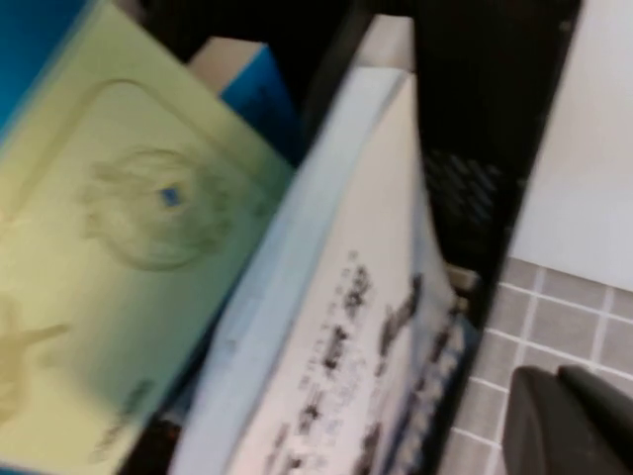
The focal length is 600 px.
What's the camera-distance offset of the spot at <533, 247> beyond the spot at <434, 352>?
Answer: around 0.09 m
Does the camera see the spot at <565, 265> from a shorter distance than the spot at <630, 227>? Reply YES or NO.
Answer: NO
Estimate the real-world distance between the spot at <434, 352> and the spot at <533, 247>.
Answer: around 0.15 m
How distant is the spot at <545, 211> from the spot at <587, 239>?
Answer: around 0.04 m
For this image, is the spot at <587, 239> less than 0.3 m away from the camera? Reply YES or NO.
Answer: NO
